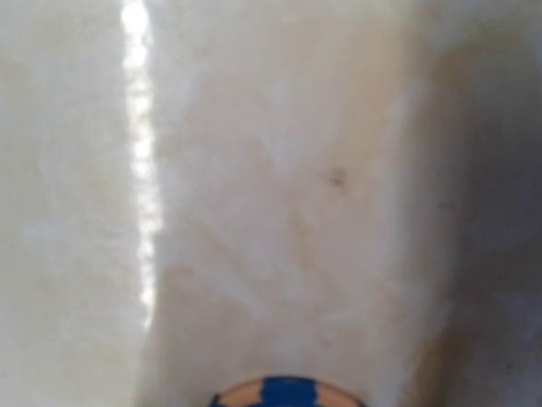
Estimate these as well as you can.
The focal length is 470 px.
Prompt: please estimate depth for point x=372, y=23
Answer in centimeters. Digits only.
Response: 7.0

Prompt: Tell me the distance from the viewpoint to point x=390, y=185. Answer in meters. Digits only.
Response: 0.077

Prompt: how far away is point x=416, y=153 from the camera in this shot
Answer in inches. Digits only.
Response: 2.9

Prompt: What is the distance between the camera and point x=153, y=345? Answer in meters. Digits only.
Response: 0.090

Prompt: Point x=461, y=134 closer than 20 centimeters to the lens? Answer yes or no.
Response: yes

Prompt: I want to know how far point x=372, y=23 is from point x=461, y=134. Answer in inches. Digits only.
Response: 0.9

